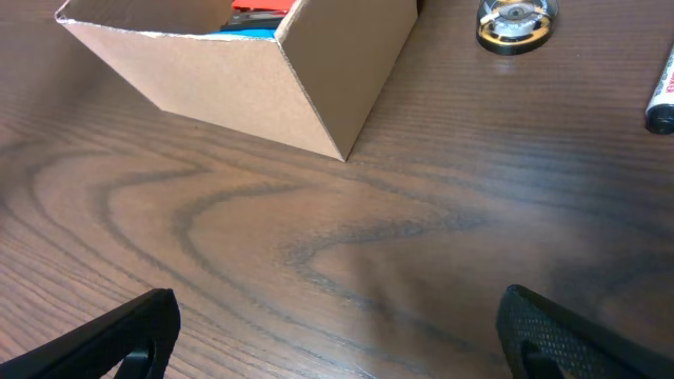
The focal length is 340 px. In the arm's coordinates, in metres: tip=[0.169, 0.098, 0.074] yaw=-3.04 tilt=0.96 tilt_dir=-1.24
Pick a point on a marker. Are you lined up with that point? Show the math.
Marker: at (660, 106)
Going straight down, the gripper lands at: (389, 339)
Offset right in the image ~ 0.142 m
Offset up in the image ~ 0.100 m
Image right, in the arm's axes = (cos(yaw), sin(yaw)) = (cos(-3.04), sin(-3.04)) = (-0.995, -0.101)
Image up, in the arm's axes = (-sin(yaw), cos(yaw)) = (0.101, -0.995)
Move = offset right * image right + offset up * image up = 0.142 * (-0.995, -0.101) + 0.100 * (0.101, -0.995) = (-0.131, -0.114) m
New position = tip + move = (0.169, 0.098) + (-0.131, -0.114) = (0.038, -0.016) m
Length of the move = sqrt((-0.131)**2 + (-0.114)**2) = 0.174 m
Lined up (within 0.02 m)? 0.174 >= 0.02, so no
